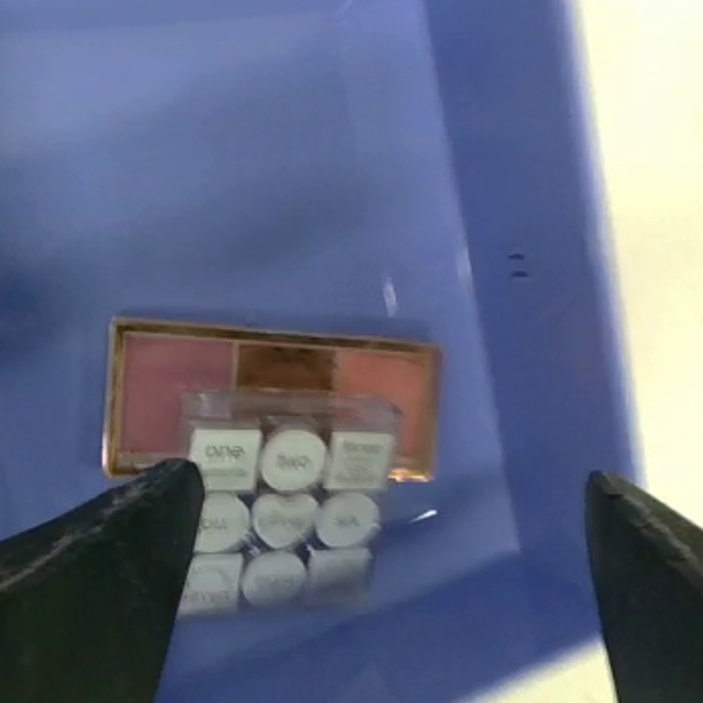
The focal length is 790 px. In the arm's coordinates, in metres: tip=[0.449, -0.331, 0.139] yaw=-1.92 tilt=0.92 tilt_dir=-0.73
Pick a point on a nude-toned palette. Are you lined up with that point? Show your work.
Nude-toned palette: pixel (163, 360)
Spot straight below the gripper: (272, 440)
Gap right in the image ≈ -0.027 m
Gap up in the image ≈ 0.022 m
Image right, in the arm's axes = (cos(yaw), sin(yaw)) = (cos(-1.92), sin(-1.92)) = (-0.342, -0.940)
Image up, in the arm's axes = (-sin(yaw), cos(yaw)) = (0.940, -0.342)
Move = gap right × image right + gap up × image up = -0.027 × (-0.342, -0.940) + 0.022 × (0.940, -0.342) = (0.030, 0.018) m
Goal = tip + move = (0.449, -0.331) + (0.030, 0.018) = (0.479, -0.313) m
Length of the move = √(0.030² + 0.018²) = 0.035 m
Lined up (within 0.02 m)? 0.035 ≥ 0.02, so no
